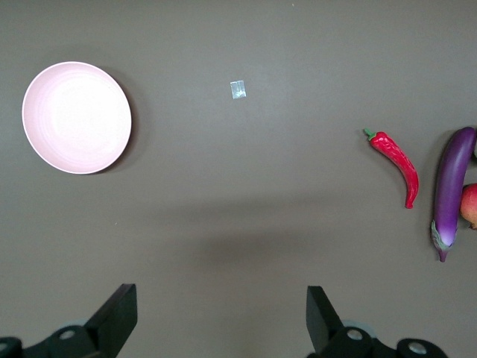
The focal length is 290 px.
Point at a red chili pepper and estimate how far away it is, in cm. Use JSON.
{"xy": [398, 158], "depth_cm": 51.8}
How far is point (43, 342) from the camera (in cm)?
10.4
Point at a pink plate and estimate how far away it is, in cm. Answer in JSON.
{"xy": [77, 116], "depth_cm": 53.2}
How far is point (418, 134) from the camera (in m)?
0.529
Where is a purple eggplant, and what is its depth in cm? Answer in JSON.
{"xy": [452, 188], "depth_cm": 50.9}
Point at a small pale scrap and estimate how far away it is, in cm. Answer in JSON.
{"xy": [238, 89], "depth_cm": 52.5}
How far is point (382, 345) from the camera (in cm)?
10.7
